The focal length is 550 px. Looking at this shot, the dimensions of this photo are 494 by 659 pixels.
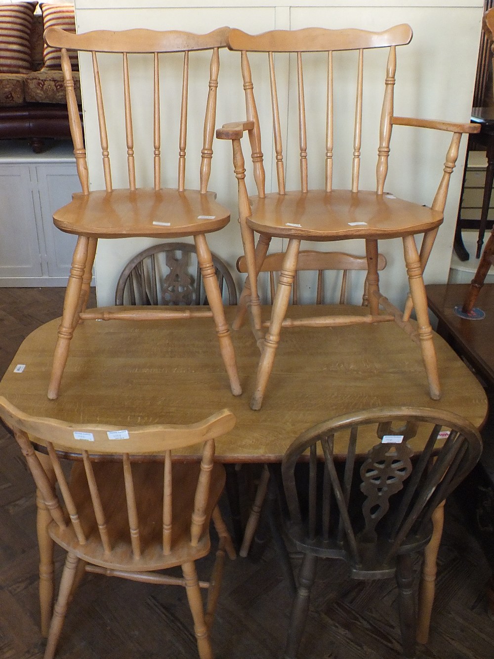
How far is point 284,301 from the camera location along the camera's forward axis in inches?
48.3

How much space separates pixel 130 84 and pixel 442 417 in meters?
1.38

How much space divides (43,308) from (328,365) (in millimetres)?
1881

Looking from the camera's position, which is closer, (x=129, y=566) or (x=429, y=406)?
(x=129, y=566)

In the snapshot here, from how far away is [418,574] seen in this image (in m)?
1.43

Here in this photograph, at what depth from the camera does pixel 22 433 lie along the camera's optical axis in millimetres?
959

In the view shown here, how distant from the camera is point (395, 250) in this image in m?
1.89

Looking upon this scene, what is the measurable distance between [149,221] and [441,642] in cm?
116

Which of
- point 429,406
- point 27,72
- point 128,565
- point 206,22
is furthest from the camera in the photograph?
point 27,72

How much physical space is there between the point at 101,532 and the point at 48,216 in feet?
7.48

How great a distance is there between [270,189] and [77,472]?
3.50 feet

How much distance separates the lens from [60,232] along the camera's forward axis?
9.54ft

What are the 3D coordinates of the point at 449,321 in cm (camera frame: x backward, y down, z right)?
(-169, -3, 62)

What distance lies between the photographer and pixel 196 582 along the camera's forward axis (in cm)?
108

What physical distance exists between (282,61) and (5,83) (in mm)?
1884

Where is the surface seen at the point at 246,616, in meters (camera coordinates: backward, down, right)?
(-1.31, 0.68, 0.00)

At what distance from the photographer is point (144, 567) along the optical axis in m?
1.01

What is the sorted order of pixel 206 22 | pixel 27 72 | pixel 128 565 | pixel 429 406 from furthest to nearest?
pixel 27 72 > pixel 206 22 > pixel 429 406 > pixel 128 565

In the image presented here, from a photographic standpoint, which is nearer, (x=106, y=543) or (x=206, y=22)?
(x=106, y=543)

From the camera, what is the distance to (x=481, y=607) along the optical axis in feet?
4.36

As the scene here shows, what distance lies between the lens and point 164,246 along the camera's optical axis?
1809mm

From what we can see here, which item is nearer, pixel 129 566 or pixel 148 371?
pixel 129 566

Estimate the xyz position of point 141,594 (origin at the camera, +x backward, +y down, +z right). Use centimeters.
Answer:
(-136, 66, -26)
